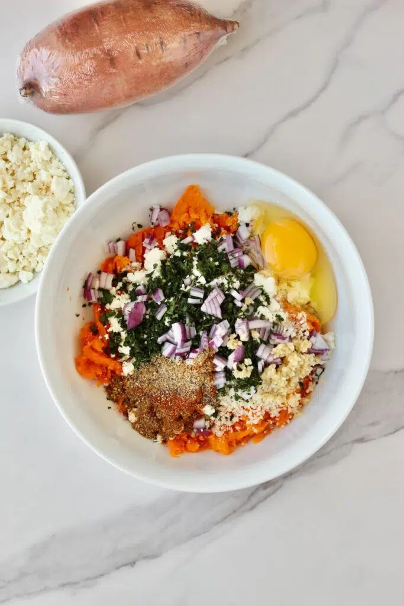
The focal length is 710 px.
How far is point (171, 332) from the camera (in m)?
0.515
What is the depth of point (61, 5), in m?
0.548
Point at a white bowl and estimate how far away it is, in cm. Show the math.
Position in the image: (115, 224)
Edge pixels: (91, 197), (311, 454)
Size in the image = sqrt((311 - 91)^2 + (454 - 197)^2) = 338 px
Real size ≈ 24.9 cm
Depth = focal length * real size / size in the image = 710 * 24.9 / 338 = 52.3 cm
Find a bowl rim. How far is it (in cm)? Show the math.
Position in the image: (291, 192)
Edge pixels: (219, 155), (223, 490)
Size in the image = sqrt((223 - 219)^2 + (490 - 155)^2) = 335 px
Real size ≈ 23.9 cm
Depth = focal length * real size / size in the image = 710 * 23.9 / 335 = 50.7 cm
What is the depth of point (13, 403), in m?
0.568
